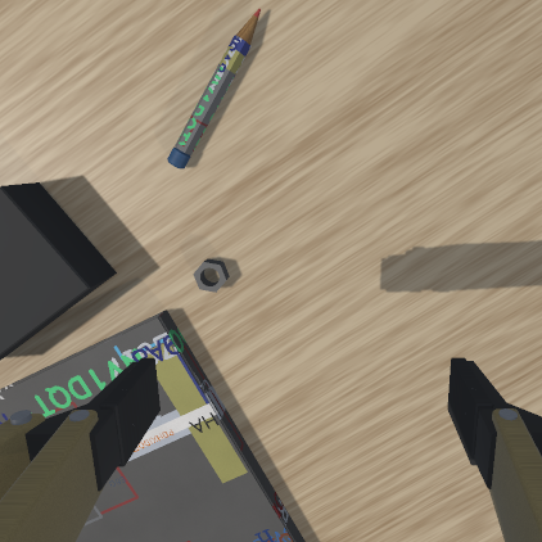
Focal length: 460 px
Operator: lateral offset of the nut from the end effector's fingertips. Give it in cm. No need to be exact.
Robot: 6 to the left
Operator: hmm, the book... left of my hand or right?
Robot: left
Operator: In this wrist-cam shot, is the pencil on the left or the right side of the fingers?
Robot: left
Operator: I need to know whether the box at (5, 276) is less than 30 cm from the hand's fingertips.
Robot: yes
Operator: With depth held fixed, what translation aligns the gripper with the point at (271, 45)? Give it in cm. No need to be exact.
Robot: 2 to the left, 13 up
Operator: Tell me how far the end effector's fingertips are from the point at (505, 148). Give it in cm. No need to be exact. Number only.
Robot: 17
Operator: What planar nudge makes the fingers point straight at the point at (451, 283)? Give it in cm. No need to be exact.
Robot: 8 to the right, 0 up
